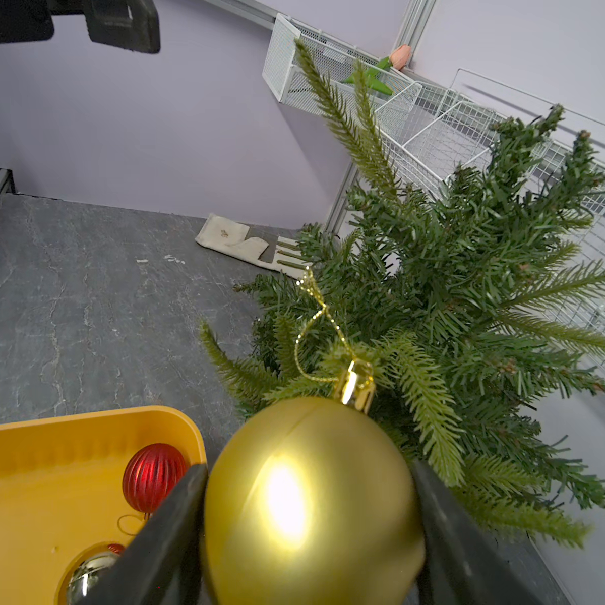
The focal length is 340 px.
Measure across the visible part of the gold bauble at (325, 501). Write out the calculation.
Real size ≈ 5.0 cm
Edge pixels: (204, 501), (417, 501)
Size in the image = 417 - 204 = 213 px
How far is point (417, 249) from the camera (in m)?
0.202
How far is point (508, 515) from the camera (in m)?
0.167
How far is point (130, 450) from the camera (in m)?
0.365
